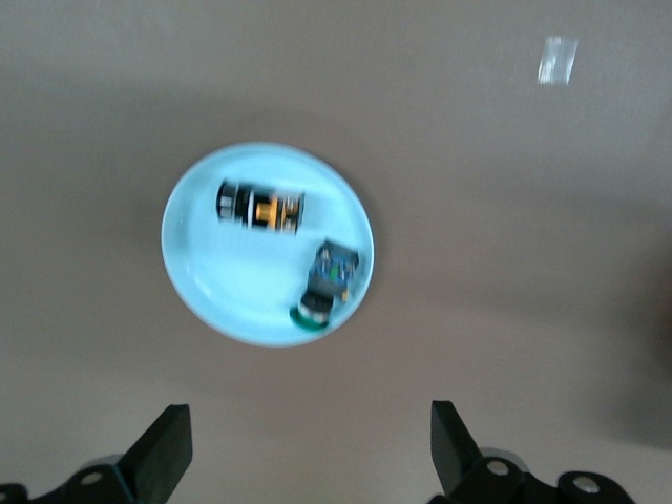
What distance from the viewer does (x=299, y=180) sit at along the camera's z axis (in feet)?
1.120

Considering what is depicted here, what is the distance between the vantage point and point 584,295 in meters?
0.375

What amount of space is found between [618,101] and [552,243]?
0.120 meters

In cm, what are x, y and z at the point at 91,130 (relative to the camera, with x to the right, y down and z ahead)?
(-20.7, -10.5, 33.7)

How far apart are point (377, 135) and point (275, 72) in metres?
0.093

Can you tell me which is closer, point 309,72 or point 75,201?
point 309,72

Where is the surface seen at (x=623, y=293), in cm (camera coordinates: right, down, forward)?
(26.2, 3.4, 37.2)

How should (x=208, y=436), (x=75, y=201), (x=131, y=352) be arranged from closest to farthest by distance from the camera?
(x=75, y=201) < (x=131, y=352) < (x=208, y=436)

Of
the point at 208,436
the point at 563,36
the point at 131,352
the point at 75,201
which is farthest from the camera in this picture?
the point at 208,436

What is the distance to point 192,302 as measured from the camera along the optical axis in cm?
37.7

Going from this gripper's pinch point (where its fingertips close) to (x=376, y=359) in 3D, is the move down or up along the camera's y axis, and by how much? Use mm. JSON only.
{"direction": "down", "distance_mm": 42}

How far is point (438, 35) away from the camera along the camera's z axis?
299 millimetres

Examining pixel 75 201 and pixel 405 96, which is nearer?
pixel 405 96

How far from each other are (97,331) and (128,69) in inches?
10.13

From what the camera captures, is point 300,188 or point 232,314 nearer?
point 300,188

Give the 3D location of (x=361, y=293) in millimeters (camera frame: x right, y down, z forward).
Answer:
(20, 33, 363)

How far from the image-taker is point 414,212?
1.153 ft

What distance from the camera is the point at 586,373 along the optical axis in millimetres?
407

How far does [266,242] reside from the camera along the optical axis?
366mm

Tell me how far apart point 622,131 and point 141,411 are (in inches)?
21.21

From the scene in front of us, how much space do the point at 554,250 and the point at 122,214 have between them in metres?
0.388

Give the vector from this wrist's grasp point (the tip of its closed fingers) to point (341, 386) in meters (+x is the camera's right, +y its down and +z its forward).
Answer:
(0.013, 0.075, 0.263)

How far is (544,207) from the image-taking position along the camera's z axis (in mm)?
345

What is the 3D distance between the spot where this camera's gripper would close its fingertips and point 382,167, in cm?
22.5

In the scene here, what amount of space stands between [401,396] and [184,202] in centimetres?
28.9

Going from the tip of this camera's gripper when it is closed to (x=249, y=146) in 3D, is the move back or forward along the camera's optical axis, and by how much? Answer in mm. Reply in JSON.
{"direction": "forward", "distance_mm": 154}

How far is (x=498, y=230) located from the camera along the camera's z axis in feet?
1.163
